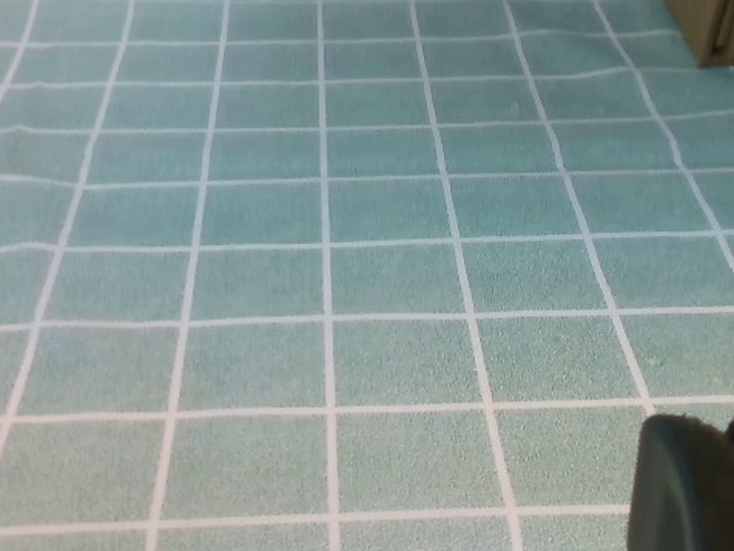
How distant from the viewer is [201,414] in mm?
277

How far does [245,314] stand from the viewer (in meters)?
0.31

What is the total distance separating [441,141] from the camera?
38.5 cm

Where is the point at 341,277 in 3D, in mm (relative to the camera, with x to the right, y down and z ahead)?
(-9, 1, 322)

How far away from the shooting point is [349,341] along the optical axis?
29.9 centimetres

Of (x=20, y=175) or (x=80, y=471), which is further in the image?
(x=20, y=175)

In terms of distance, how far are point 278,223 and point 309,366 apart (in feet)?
0.24

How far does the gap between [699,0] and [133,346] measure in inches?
11.58

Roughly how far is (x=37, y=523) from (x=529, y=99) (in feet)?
0.87

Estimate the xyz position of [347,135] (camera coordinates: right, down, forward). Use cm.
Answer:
(-0.8, -5.8, 38.9)

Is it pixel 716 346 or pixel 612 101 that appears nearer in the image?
pixel 716 346

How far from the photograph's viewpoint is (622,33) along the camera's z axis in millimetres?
451

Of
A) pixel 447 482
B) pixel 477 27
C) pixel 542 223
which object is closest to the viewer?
pixel 447 482

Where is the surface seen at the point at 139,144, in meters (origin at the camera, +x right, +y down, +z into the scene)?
(-0.093, -0.054, 0.386)

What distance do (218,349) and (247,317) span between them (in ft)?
0.05

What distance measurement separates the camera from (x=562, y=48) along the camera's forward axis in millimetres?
441

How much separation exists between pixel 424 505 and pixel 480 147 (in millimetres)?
175

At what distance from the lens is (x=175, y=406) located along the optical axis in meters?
0.28

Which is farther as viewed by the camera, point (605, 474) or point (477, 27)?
point (477, 27)

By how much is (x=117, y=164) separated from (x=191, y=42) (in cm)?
10.3

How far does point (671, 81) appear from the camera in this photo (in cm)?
41.7

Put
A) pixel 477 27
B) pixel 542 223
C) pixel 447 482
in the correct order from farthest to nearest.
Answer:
1. pixel 477 27
2. pixel 542 223
3. pixel 447 482

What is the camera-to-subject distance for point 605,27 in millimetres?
457
